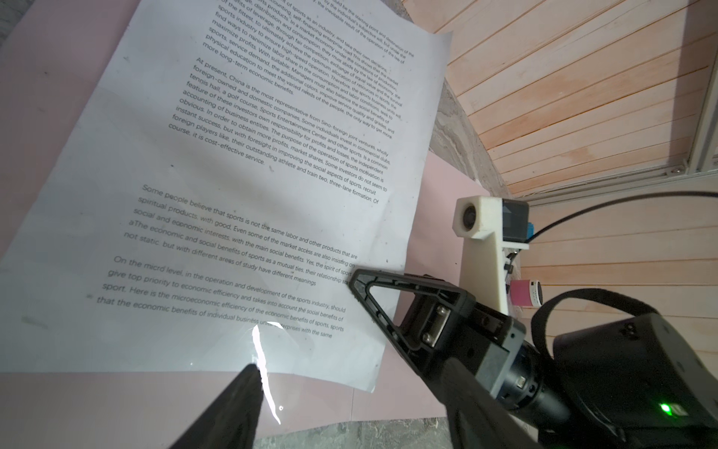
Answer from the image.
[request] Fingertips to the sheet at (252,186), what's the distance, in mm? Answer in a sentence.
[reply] Right now, the sheet at (252,186) is 131 mm from the gripper tips.
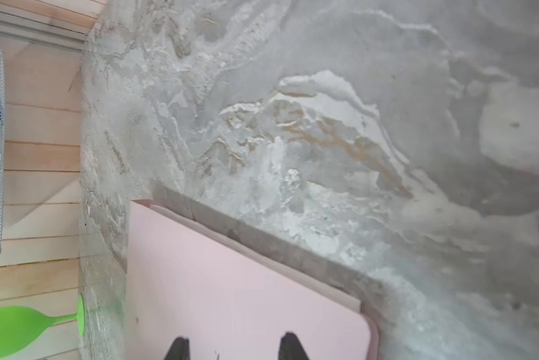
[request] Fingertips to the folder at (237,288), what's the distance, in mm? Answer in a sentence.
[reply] Right now, the folder at (237,288) is 72 mm from the gripper tips.
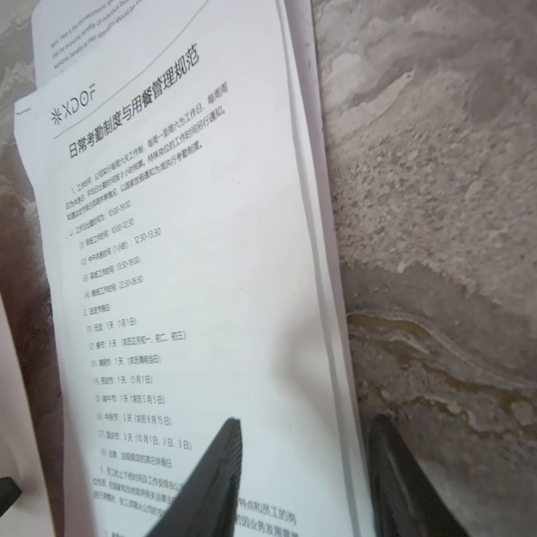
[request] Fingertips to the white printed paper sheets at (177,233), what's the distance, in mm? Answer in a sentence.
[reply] Right now, the white printed paper sheets at (177,233) is 98 mm from the gripper tips.
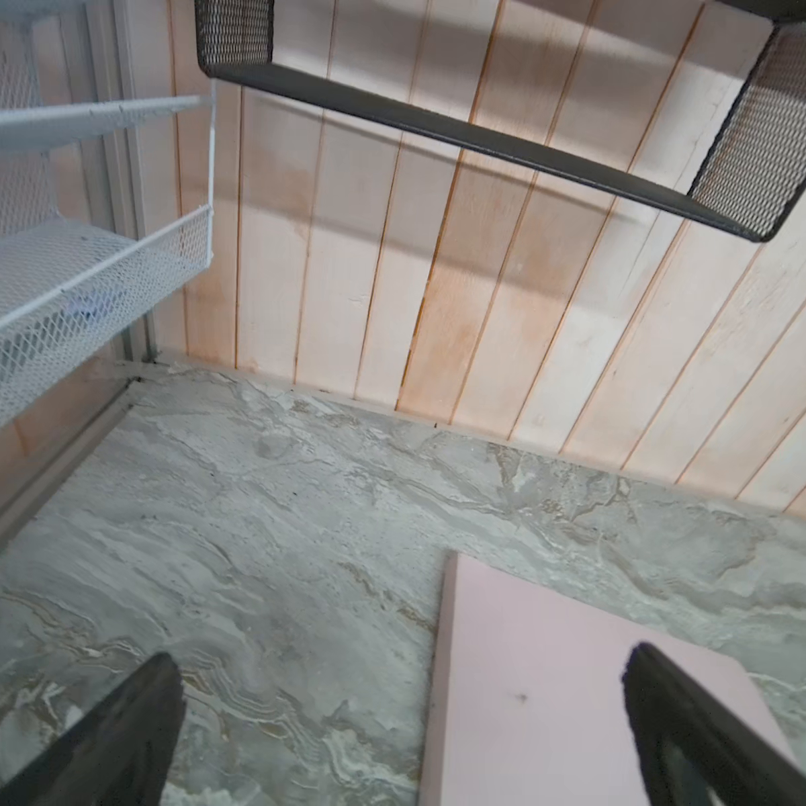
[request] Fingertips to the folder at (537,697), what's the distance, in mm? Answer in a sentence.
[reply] Right now, the folder at (537,697) is 250 mm from the gripper tips.
